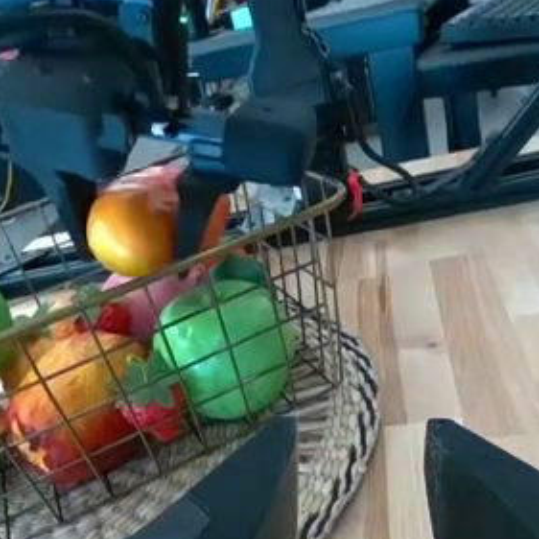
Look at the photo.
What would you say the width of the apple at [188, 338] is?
0.068 m.
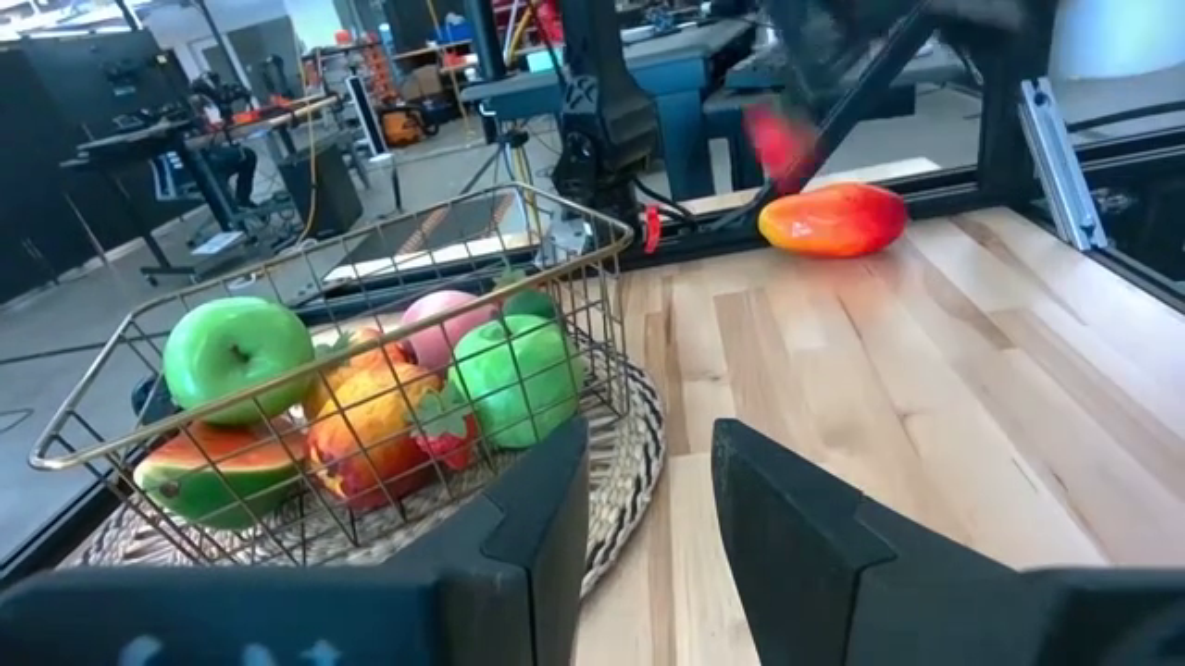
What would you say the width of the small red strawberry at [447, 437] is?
0.032 m.
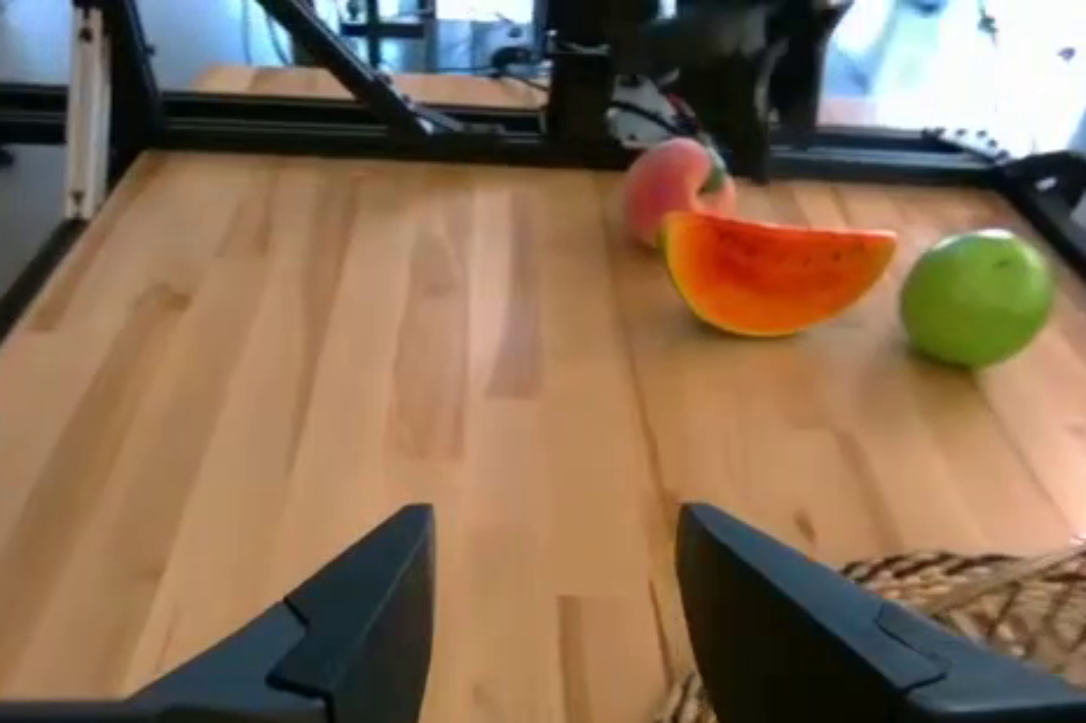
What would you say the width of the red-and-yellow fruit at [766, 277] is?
0.066 m.
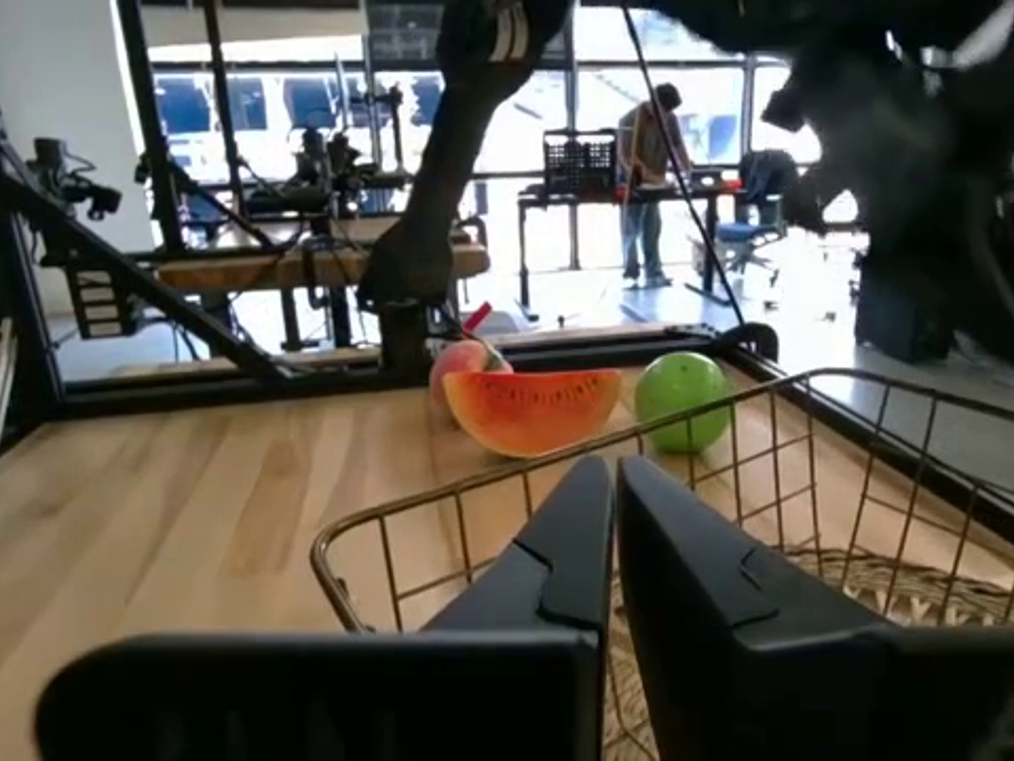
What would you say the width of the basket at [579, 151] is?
0.441 m.
